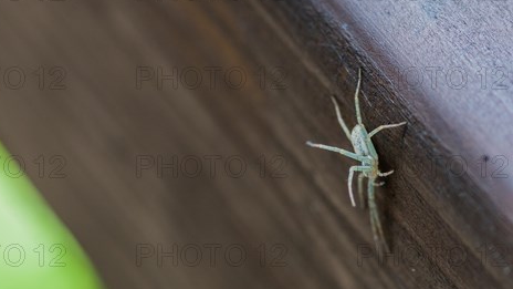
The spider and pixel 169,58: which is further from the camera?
pixel 169,58

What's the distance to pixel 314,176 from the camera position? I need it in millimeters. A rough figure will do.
about 127 millimetres

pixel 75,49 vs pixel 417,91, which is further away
pixel 75,49

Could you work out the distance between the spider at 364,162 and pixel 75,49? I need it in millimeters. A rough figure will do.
about 65 millimetres

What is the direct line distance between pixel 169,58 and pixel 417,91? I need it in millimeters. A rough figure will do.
about 47 millimetres

